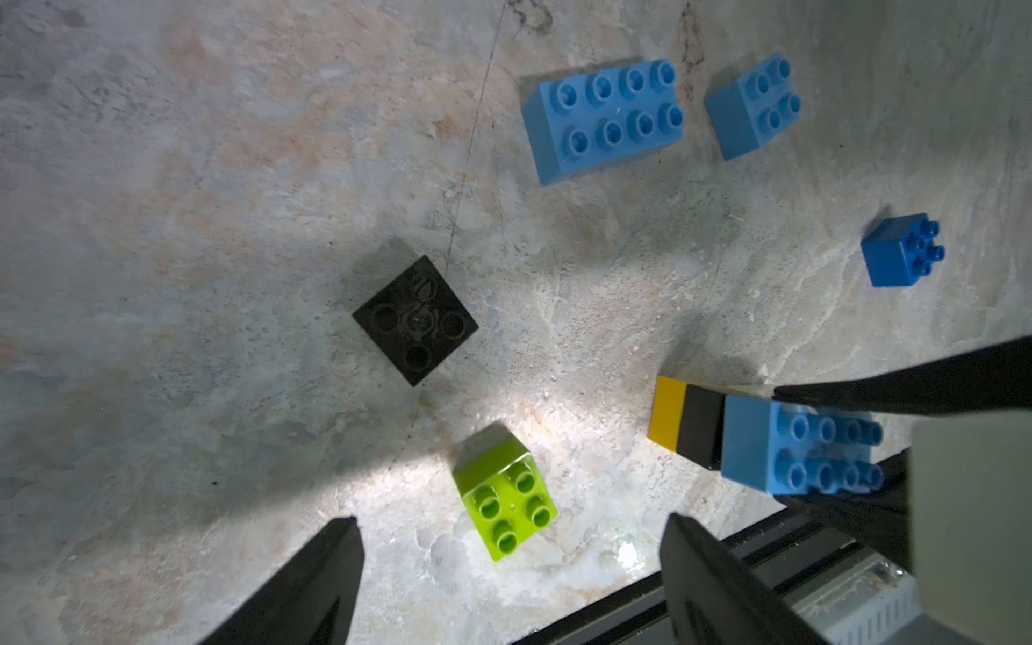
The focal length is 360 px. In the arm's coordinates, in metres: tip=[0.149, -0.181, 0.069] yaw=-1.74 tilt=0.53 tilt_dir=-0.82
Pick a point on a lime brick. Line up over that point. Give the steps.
Lime brick: at (500, 482)
Going straight down, the gripper lands at: (460, 445)
Error right in the picture ≈ 0.012 m
Error up in the picture ≈ -0.009 m
Picture right, in the arm's axes = (cos(yaw), sin(yaw)) = (cos(-1.74), sin(-1.74)) = (-0.168, -0.986)
Picture up, in the arm's axes = (-sin(yaw), cos(yaw)) = (0.986, -0.168)
Move = error right × picture right + error up × picture up = 0.012 × (-0.168, -0.986) + (-0.009) × (0.986, -0.168) = (-0.011, -0.010) m
Goal = tip + move = (0.149, -0.181) + (-0.011, -0.010) = (0.138, -0.191) m
Length of the move = √((-0.011)² + (-0.010)²) = 0.015 m
Lined up before moving (within 0.02 m)? 0.015 < 0.02, so yes
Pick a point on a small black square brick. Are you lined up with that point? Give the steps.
Small black square brick: at (417, 321)
Going straight down, the gripper lands at: (460, 445)
Error right in the picture ≈ -0.019 m
Error up in the picture ≈ 0.052 m
Picture right, in the arm's axes = (cos(yaw), sin(yaw)) = (cos(-1.74), sin(-1.74)) = (-0.168, -0.986)
Picture up, in the arm's axes = (-sin(yaw), cos(yaw)) = (0.986, -0.168)
Move = error right × picture right + error up × picture up = -0.019 × (-0.168, -0.986) + 0.052 × (0.986, -0.168) = (0.054, 0.010) m
Goal = tip + move = (0.149, -0.181) + (0.054, 0.010) = (0.203, -0.171) m
Length of the move = √(0.054² + 0.010²) = 0.055 m
Lined up (within 0.02 m)? 0.055 ≥ 0.02, so no
